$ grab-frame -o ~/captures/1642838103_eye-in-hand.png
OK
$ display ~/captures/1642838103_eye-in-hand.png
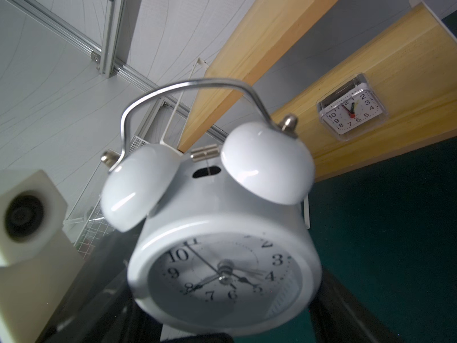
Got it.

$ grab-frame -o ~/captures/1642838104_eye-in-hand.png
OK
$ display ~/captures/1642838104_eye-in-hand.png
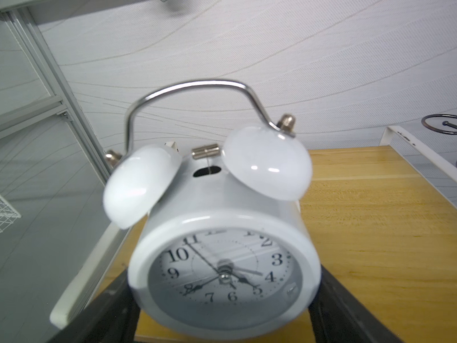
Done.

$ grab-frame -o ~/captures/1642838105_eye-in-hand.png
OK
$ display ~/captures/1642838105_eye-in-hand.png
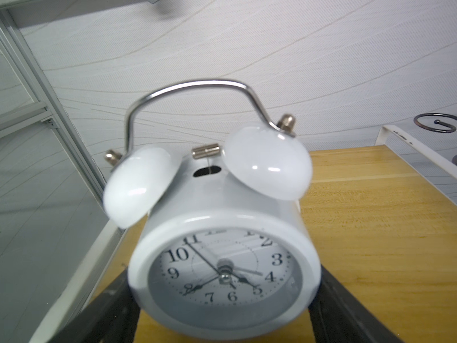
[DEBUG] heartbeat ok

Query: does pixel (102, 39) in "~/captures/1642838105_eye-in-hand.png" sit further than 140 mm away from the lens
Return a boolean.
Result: True
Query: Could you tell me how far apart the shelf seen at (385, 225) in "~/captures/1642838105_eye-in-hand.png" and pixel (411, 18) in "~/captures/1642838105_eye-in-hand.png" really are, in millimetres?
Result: 342 mm.
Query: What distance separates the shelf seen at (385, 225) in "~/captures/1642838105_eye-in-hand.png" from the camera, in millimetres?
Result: 158 mm.
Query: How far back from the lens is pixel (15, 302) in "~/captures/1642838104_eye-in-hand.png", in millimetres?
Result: 364 mm.
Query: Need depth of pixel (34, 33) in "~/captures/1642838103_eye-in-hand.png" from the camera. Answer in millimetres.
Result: 541 mm.
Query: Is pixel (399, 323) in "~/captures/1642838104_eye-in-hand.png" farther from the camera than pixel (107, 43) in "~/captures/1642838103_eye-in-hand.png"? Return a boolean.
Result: False
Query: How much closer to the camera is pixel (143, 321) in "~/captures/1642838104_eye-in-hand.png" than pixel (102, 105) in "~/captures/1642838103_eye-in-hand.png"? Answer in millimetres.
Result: 459 mm.
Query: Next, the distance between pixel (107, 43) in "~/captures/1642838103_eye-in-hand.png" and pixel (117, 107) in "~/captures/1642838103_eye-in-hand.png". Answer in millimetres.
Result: 169 mm.
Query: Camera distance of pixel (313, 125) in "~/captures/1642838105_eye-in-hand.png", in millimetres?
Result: 414 mm.
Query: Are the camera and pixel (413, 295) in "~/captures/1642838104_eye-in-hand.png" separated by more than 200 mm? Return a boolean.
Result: False
